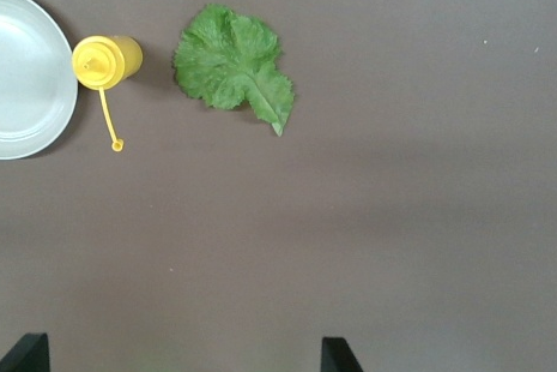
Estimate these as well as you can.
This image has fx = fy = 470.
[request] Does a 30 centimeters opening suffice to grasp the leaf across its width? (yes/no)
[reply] Yes.
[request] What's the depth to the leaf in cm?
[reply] 53.8 centimeters.
